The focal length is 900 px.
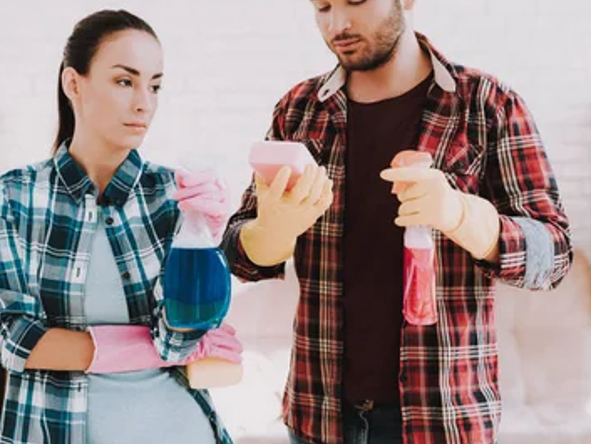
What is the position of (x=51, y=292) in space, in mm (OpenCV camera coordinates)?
(-373, 108, 1358)

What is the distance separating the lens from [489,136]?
56.3 inches

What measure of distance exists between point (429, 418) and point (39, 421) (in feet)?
1.91

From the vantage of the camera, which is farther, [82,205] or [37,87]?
[37,87]

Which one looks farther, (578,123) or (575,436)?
(578,123)

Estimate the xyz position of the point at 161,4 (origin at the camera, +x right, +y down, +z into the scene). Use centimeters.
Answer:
(-52, -84, 346)

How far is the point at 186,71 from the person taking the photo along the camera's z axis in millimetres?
3491

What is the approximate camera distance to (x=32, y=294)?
4.45 feet

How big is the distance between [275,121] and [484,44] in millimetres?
2141

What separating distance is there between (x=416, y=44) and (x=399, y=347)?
1.60 ft

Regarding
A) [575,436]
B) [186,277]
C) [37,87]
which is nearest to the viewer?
[186,277]

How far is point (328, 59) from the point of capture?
139 inches

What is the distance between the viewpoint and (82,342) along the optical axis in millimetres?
1320

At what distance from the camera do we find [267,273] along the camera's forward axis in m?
1.50

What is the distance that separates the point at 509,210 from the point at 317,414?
439mm

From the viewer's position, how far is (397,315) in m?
1.42

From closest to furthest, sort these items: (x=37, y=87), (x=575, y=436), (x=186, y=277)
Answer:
(x=186, y=277)
(x=575, y=436)
(x=37, y=87)

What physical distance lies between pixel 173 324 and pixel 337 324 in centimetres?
27

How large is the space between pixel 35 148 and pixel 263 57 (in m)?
0.96

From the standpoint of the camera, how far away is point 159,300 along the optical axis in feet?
4.49

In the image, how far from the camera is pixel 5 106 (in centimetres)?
346

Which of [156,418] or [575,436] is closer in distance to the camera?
[156,418]

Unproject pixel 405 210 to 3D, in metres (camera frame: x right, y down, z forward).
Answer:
(0.15, -0.02, 1.26)
